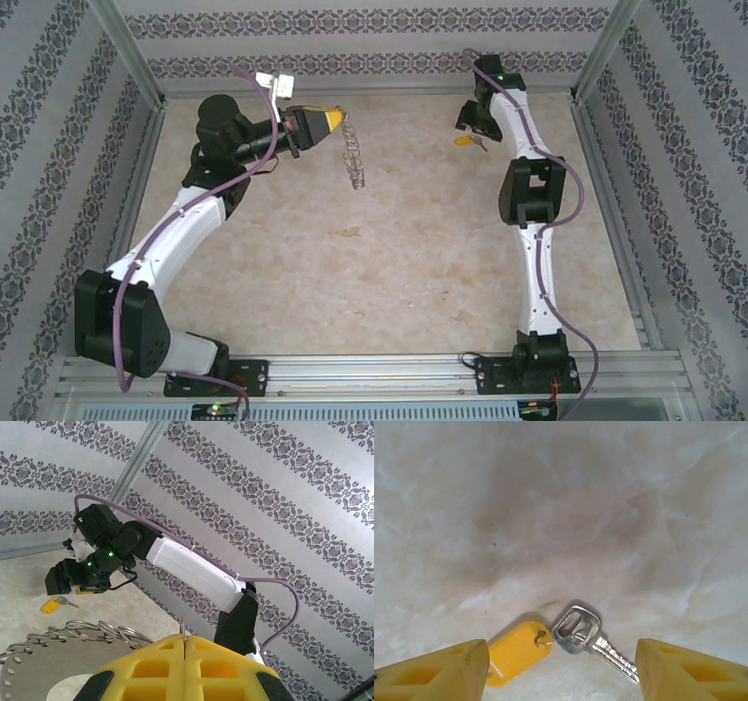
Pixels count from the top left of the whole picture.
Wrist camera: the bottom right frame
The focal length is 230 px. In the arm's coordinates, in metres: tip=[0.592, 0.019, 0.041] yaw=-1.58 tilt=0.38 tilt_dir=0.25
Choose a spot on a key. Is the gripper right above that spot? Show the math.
Key: at (578, 630)
Spot straight below the gripper: (567, 626)
Error right in the picture ≈ 0.006 m
Error up in the picture ≈ -0.002 m
Picture right, in the arm's axes = (cos(yaw), sin(yaw)) = (cos(-1.58), sin(-1.58)) = (-0.009, -1.000)
Picture up, in the arm's axes = (-sin(yaw), cos(yaw)) = (1.000, -0.009)
Move = error right × picture right + error up × picture up = 0.006 × (-0.009, -1.000) + (-0.002) × (1.000, -0.009) = (-0.002, -0.006) m
New position = tip + move = (0.592, 0.019) + (-0.002, -0.006) = (0.590, 0.013) m
Distance to move = √((-0.002)² + (-0.006)²) = 0.006 m
Lined up (within 0.02 m)? 0.006 < 0.02, so yes
